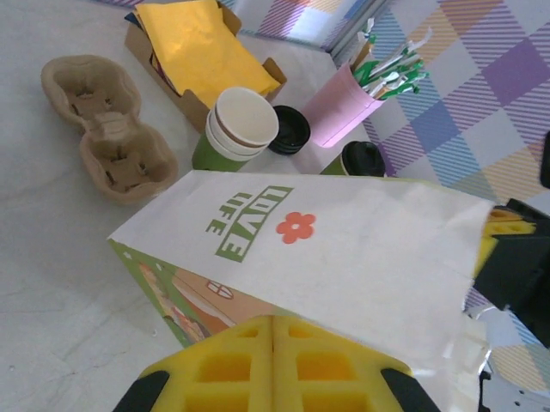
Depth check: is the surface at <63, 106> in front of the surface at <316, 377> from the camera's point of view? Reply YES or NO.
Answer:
NO.
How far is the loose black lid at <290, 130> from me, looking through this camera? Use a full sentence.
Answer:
In this image, the depth of the loose black lid at <290, 130> is roughly 63.5 cm.
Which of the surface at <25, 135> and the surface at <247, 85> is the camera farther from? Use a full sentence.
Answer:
Comparing the surface at <25, 135> with the surface at <247, 85>, the object at greater depth is the surface at <247, 85>.
